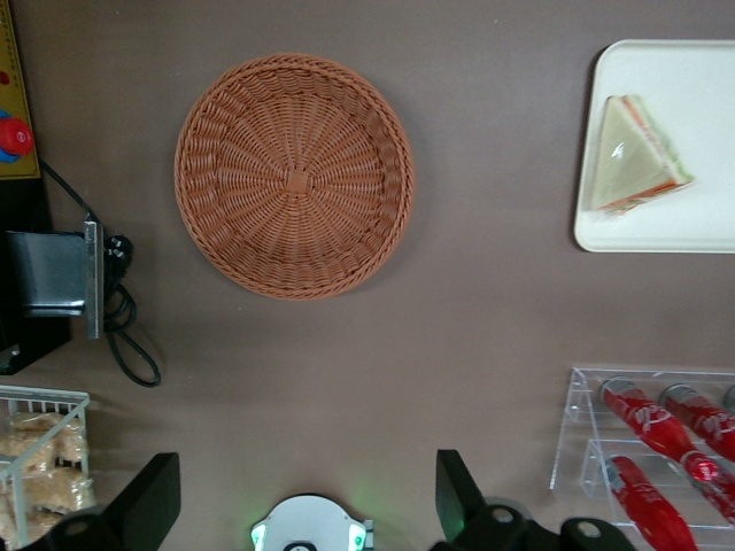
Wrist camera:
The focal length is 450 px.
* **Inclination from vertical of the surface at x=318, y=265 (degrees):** 50
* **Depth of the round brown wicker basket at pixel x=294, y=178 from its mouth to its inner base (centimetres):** 4.5
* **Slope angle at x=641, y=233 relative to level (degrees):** 1
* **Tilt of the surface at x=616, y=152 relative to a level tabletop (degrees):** 3
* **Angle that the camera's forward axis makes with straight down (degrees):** 14
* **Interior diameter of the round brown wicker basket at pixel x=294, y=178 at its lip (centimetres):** 27.5
